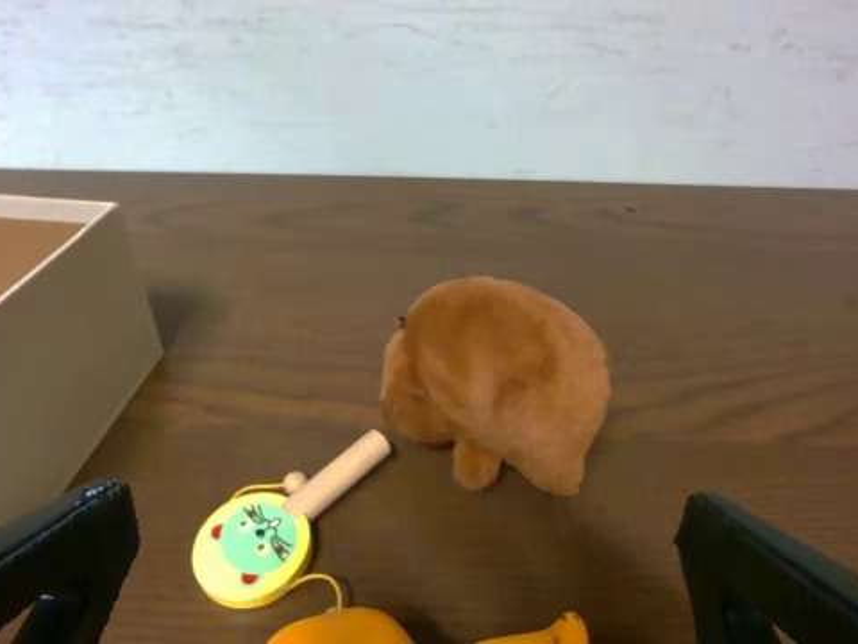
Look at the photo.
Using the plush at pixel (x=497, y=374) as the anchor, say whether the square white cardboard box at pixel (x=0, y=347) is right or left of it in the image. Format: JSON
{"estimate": "left"}
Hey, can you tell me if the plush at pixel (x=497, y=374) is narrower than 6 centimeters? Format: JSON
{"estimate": false}
